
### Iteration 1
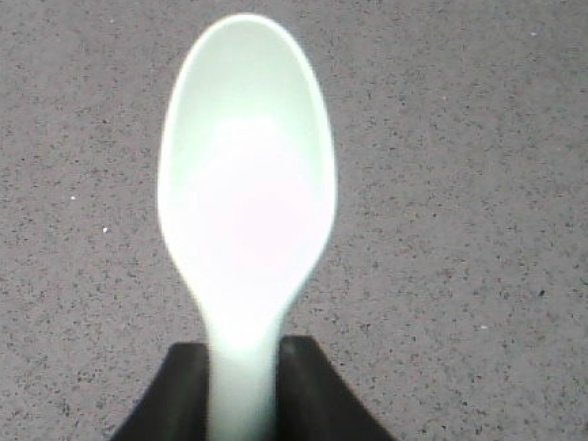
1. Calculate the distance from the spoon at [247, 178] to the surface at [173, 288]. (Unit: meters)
0.327
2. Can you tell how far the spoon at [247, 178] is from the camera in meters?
0.126
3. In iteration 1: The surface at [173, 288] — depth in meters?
0.441
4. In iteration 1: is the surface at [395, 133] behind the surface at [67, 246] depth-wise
Yes

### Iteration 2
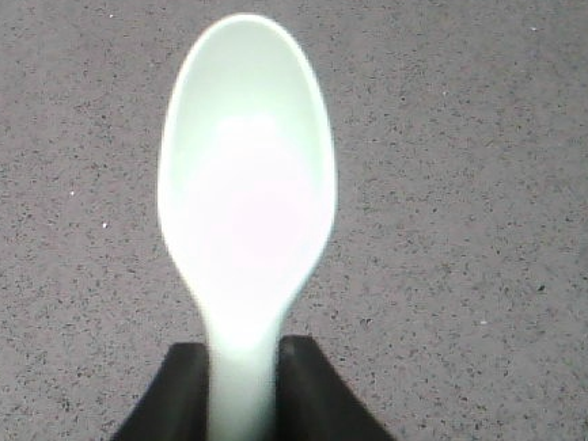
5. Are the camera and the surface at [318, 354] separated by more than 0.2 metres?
No
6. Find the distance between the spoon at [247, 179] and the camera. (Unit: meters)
0.126
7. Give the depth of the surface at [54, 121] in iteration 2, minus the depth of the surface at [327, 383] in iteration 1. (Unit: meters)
0.410
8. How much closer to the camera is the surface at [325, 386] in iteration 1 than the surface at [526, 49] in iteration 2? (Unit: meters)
0.524

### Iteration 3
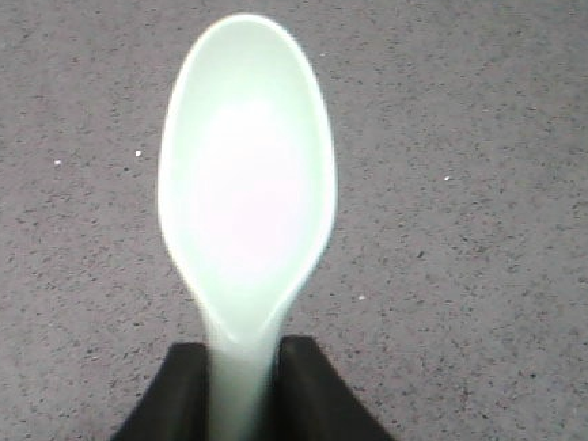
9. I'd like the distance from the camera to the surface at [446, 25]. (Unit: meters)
0.569
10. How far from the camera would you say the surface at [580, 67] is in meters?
0.561
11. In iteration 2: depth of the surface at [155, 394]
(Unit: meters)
0.094
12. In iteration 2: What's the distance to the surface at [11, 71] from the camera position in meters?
0.534
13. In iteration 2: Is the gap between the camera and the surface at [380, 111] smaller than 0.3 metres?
No
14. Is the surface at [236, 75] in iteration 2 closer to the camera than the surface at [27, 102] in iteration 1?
Yes
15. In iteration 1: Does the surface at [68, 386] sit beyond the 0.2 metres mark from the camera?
Yes
